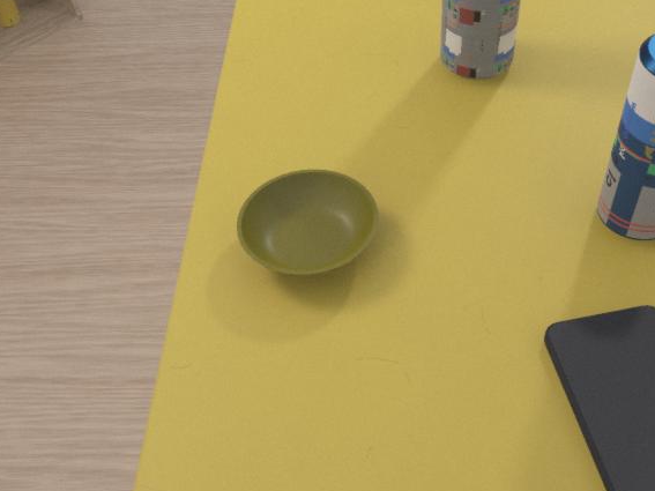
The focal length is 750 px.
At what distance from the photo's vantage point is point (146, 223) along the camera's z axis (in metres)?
1.689

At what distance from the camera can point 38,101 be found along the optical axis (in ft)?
6.593

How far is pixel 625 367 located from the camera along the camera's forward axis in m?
0.422

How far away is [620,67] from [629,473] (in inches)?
14.25

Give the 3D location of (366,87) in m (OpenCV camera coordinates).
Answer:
(0.033, -0.131, 0.620)

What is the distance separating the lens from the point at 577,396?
1.355ft

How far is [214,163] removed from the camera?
0.575 m

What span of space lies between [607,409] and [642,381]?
2.9 centimetres

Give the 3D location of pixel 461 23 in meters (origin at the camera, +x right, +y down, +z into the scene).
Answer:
(0.103, -0.171, 0.576)

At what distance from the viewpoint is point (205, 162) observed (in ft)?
1.891

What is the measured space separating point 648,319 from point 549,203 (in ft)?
0.373

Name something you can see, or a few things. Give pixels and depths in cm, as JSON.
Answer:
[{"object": "bowl", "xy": [307, 222], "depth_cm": 52.2}]

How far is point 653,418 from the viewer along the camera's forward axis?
1.314 ft

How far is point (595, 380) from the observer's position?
16.48 inches
